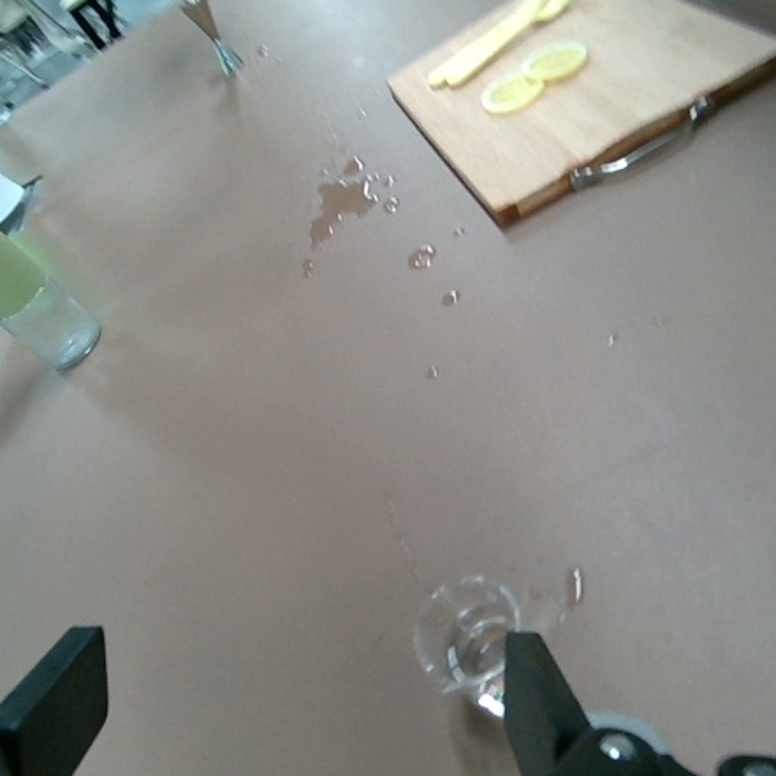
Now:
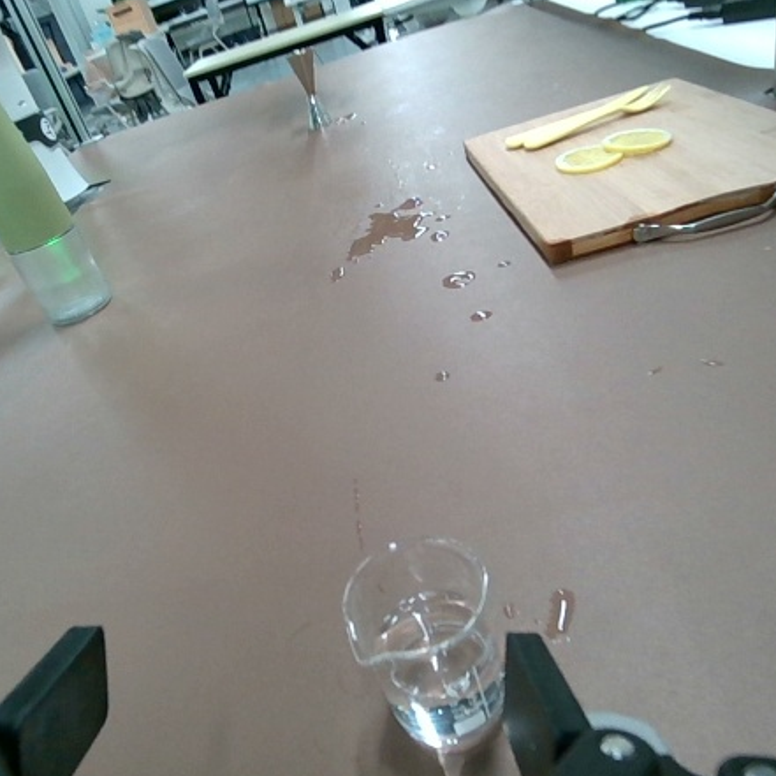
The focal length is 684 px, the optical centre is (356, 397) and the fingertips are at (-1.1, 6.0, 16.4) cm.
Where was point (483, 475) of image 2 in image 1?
[489, 469]
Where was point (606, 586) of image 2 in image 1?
[607, 560]
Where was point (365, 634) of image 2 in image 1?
[429, 638]
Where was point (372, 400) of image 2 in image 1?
[377, 407]
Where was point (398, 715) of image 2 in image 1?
[472, 702]
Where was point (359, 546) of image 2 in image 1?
[404, 555]
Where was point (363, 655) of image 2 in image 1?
[430, 655]
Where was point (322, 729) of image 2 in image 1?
[414, 724]
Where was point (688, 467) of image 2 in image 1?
[655, 434]
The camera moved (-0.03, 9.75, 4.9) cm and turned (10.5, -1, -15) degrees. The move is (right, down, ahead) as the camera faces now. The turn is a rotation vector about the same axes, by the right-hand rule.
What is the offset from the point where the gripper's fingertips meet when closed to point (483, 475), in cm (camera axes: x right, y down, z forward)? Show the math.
In image 1: (489, 469)
Lens distortion: small
Corrected for the turn = (489, 469) rotated by (-10.5, 1, 15) degrees = (466, 634)
Parallax in y = 634 - 475 = 159 px
Pixels from centre = 634 - 397 = 237 px
Depth = (focal length * move down - pixels from centre * move ahead) / parallax = (684 * 9.75 - 237 * 4.9) / 159 = (6669 - 1161.3) / 159 = 5507.7 / 159 = 34.6 cm
Right of the camera = (x - centre x) * depth / focal length = (483 - 356) * 34.6 / 684 = 6.4 cm
Down from the camera = (y - centre y) * depth / focal length = (475 - 397) * 34.6 / 684 = 3.9 cm
From the fingertips = (right, down, depth) - fingertips = (6.4, 3.9, 34.6) - (-1.1, 6.0, 16.4) = (7.5, -2.1, 18.2) cm
Between the fingers? no
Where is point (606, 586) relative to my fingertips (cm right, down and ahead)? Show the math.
In image 1: (607, 560)
Lens distortion: small
Corrected for the turn = (607, 560) rotated by (-10.5, 1, 15) degrees = (567, 768)
Parallax in y = 768 - 586 = 182 px
Pixels from centre = 768 - 397 = 371 px
Depth = (focal length * move down - pixels from centre * move ahead) / parallax = (684 * 9.75 - 371 * 4.9) / 182 = (6669 - 1817.9) / 182 = 4851.1 / 182 = 26.7 cm
Right of the camera = (x - centre x) * depth / focal length = (606 - 356) * 26.7 / 684 = 9.8 cm
Down from the camera = (y - centre y) * depth / focal length = (586 - 397) * 26.7 / 684 = 7.4 cm
From the fingertips = (right, down, depth) - fingertips = (9.8, 7.4, 26.7) - (-1.1, 6.0, 16.4) = (10.9, 1.4, 10.3) cm
Between the fingers? no
